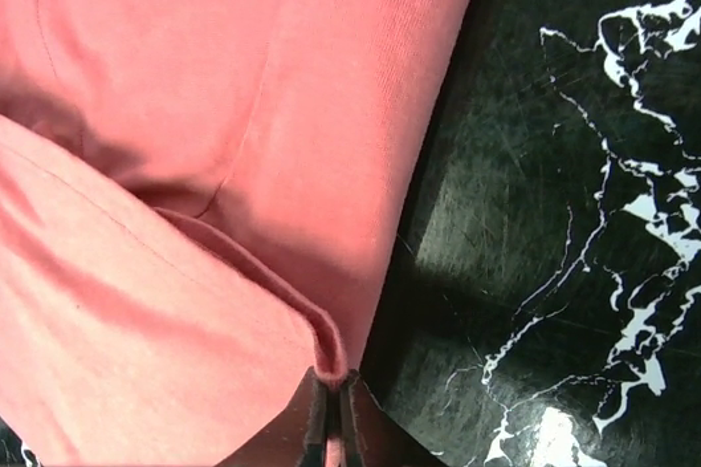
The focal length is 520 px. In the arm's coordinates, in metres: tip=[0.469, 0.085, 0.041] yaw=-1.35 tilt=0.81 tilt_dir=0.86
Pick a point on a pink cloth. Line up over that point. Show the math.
Pink cloth: pixel (179, 162)
Going straight down, the gripper lands at: (383, 347)
Offset right in the image: about -0.078 m
Offset up in the image: about 0.062 m
Image right, in the arm's axes = (cos(yaw), sin(yaw)) = (cos(-1.35), sin(-1.35)) = (0.219, -0.976)
Image up, in the arm's axes = (-sin(yaw), cos(yaw)) = (0.976, 0.219)
Move = offset right * image right + offset up * image up = -0.078 * (0.219, -0.976) + 0.062 * (0.976, 0.219) = (0.043, 0.090) m
Target = tip + move = (0.469, 0.085) + (0.043, 0.090) = (0.512, 0.175) m
Length of the move = sqrt(0.043^2 + 0.090^2) = 0.100 m
Lined up already (within 0.02 m)? 0.100 >= 0.02, so no
